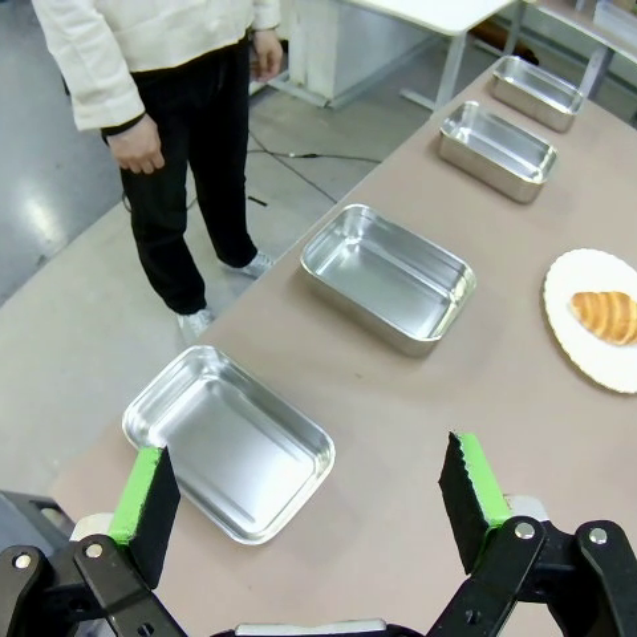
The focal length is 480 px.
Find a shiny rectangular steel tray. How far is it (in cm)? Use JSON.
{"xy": [251, 458], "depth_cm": 47.2}
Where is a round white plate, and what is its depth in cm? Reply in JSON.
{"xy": [623, 368], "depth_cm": 50.3}
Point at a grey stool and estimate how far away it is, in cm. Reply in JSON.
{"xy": [0, 520], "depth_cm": 85.4}
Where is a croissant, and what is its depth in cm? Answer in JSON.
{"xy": [613, 317], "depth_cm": 51.4}
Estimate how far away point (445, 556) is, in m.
0.422
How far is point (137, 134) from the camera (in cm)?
78.7
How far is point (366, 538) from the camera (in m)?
0.436
